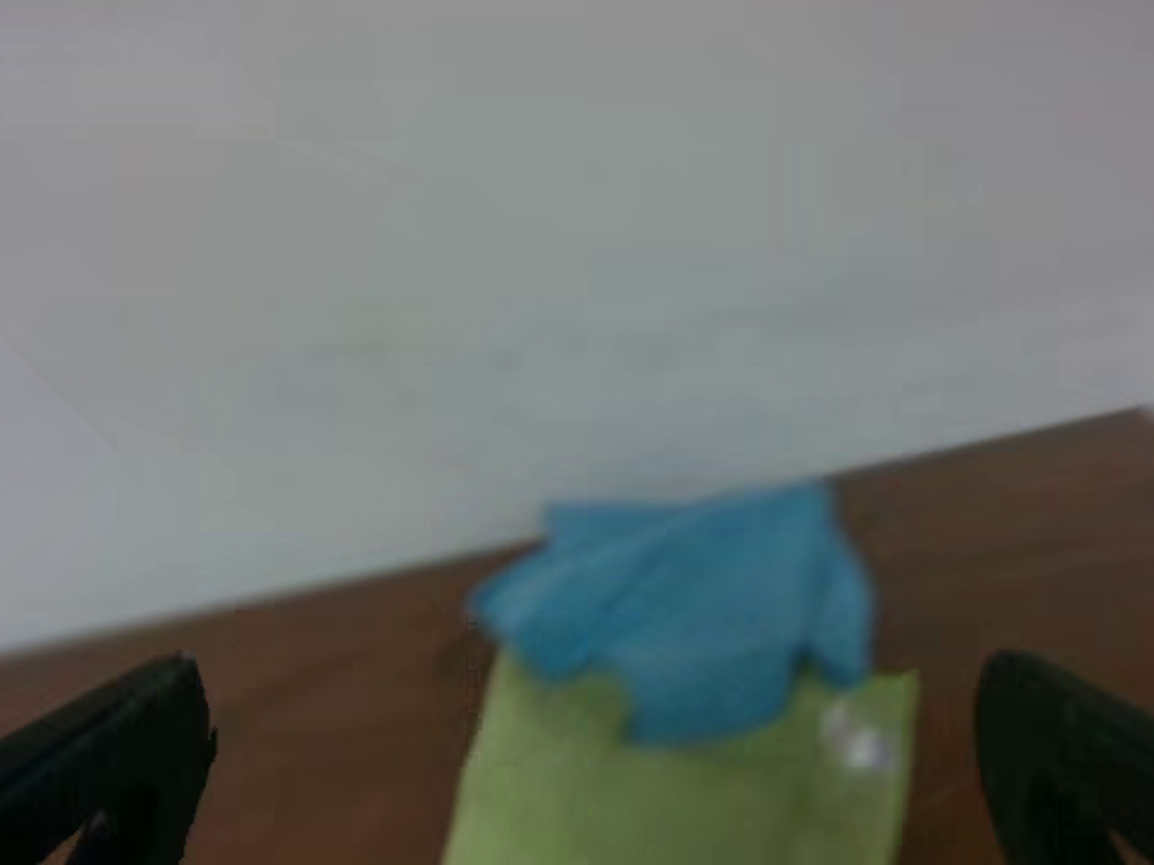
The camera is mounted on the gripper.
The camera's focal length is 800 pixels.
How far back from the lens is the cloth at (682, 599) in centimetres? Reply in plain English.

Looks like 41.4cm.

